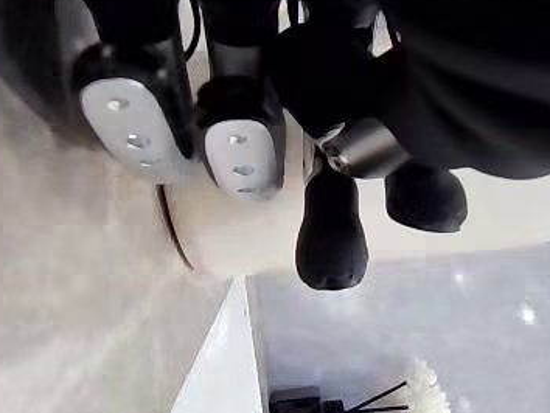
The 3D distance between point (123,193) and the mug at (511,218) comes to 11.8 centimetres.
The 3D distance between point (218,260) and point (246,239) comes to 1.4 centimetres.
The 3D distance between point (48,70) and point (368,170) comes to 6.1 centimetres.
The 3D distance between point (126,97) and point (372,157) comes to 4.7 centimetres.
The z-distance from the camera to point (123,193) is 12.3 centimetres.
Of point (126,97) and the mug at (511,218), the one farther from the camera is the mug at (511,218).
